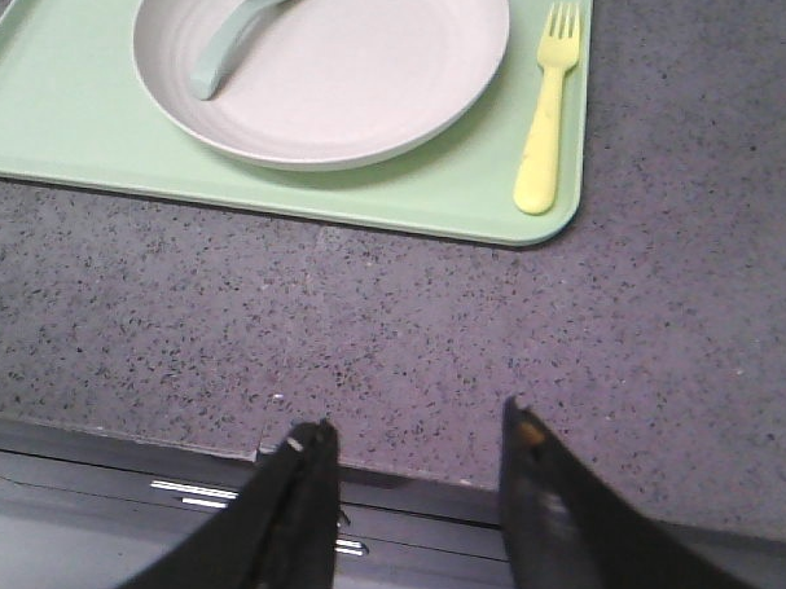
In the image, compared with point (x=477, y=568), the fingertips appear higher.
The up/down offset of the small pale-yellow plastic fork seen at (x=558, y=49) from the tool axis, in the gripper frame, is 7.1 cm up.
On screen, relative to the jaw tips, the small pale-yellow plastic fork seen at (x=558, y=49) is higher.
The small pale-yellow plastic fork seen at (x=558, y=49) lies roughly 35.0 cm from the fingertips.
